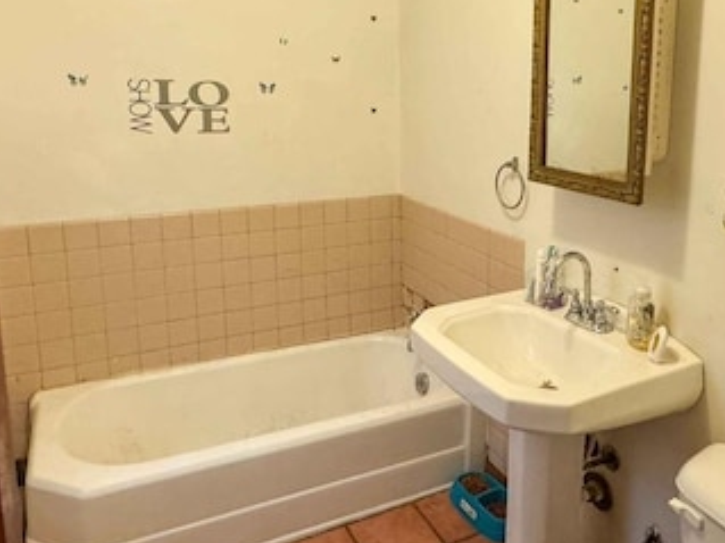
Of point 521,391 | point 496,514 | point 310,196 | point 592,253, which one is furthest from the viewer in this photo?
point 310,196

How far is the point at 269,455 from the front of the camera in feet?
7.19

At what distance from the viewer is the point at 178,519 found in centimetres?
215

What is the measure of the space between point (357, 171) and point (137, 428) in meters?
1.29

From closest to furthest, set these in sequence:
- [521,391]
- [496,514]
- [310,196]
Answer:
[521,391]
[496,514]
[310,196]

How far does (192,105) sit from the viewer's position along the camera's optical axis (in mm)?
2518

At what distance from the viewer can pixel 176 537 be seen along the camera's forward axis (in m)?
2.15

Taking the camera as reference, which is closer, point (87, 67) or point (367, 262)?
point (87, 67)

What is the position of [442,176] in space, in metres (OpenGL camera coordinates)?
(0.33, 0.39, -2.53)

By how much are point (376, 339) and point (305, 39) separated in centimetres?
131

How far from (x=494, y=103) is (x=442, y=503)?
1420mm

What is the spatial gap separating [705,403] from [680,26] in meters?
0.90

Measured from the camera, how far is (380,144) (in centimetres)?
281

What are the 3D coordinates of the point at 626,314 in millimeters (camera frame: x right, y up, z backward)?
(707, -111, -1674)

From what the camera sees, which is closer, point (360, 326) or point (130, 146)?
point (130, 146)

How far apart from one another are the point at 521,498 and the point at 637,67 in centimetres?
114

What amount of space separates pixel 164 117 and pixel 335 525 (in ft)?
5.15

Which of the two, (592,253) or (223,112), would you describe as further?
(223,112)

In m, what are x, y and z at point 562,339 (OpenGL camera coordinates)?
(0.57, -0.18, -1.79)

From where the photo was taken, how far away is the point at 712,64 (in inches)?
52.2

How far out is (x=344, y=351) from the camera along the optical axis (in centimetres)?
290

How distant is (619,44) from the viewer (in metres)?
1.48

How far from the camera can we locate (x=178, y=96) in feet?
8.17
